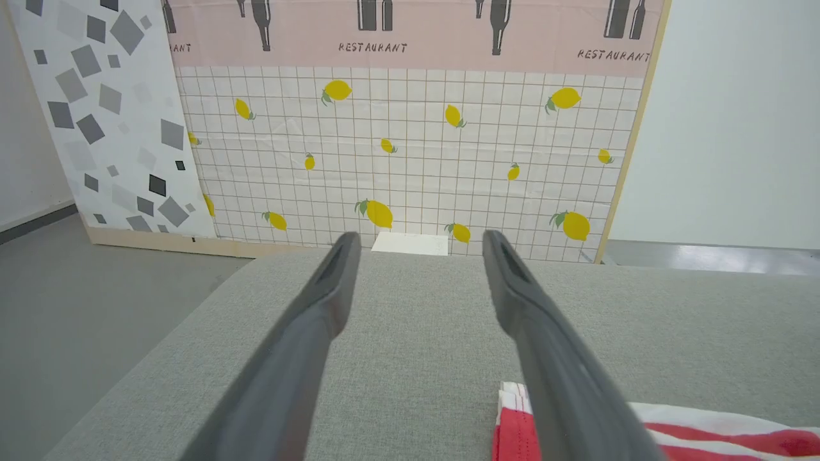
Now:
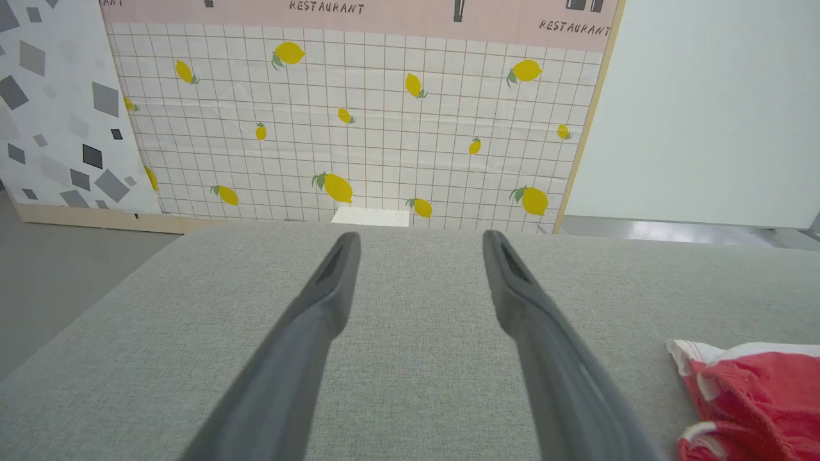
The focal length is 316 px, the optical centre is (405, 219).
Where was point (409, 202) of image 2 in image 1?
[447, 227]
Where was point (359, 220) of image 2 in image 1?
[398, 245]
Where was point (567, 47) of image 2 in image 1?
[606, 74]
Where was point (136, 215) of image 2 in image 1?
[193, 239]
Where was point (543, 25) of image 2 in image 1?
[581, 54]
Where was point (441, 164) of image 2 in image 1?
[479, 190]
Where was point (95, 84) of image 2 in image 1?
[163, 121]
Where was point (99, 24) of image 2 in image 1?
[169, 69]
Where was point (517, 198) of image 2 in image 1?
[558, 223]
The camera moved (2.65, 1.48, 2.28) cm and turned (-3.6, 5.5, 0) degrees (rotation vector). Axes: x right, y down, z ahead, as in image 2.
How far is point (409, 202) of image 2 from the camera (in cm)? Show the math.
In image 1: (447, 227)
Lens distortion: small
Without the rotation = (447, 227) rotated by (3.6, -5.5, 0) degrees = (416, 207)
Shift in x = 416 - 409 = 7 px, too small to triangulate
Depth ≈ 95.5 cm
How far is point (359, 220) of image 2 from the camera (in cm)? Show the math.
In image 1: (398, 245)
Lens distortion: small
Without the rotation = (398, 245) rotated by (3.6, -5.5, 0) degrees = (368, 225)
Shift in x = 368 - 359 = 9 px, too small to triangulate
Depth ≈ 90.9 cm
